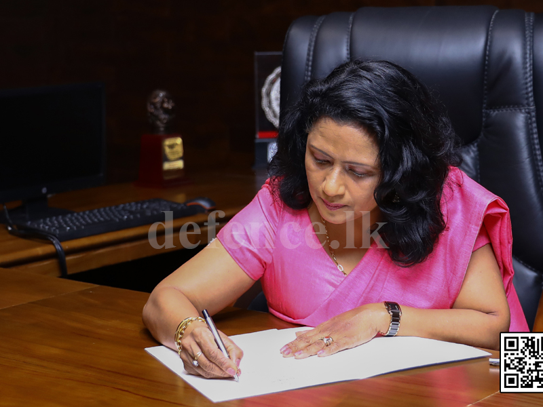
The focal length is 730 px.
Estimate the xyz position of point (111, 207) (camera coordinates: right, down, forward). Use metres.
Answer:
(-0.50, 0.01, 2.29)

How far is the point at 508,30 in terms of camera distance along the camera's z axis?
5.25 feet

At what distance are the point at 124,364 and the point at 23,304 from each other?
380mm

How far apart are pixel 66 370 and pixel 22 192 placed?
4.19 feet

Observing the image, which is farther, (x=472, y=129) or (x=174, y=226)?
(x=174, y=226)

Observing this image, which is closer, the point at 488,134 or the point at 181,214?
the point at 488,134

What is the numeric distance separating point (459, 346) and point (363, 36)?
2.76 feet

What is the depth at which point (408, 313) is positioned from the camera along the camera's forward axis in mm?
1246

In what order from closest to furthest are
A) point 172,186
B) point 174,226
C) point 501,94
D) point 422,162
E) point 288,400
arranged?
1. point 288,400
2. point 422,162
3. point 501,94
4. point 174,226
5. point 172,186

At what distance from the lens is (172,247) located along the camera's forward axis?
7.39 feet

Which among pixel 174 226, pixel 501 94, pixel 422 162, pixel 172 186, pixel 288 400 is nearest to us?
pixel 288 400

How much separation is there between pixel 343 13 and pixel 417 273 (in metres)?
0.73

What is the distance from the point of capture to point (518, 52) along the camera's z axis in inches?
62.2

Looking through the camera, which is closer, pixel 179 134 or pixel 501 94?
pixel 501 94

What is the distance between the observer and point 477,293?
1340 millimetres

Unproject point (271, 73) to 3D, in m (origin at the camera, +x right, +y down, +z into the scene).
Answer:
(0.00, -0.53, 2.95)

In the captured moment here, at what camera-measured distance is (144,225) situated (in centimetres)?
220

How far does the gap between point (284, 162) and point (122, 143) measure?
9.27 feet

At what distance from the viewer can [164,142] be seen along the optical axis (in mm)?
2688

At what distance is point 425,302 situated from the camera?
136 cm

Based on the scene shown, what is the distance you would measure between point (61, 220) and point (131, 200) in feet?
1.33

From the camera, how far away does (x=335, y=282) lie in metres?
1.39

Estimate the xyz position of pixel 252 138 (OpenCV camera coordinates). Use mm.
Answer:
(-100, -340, 3777)
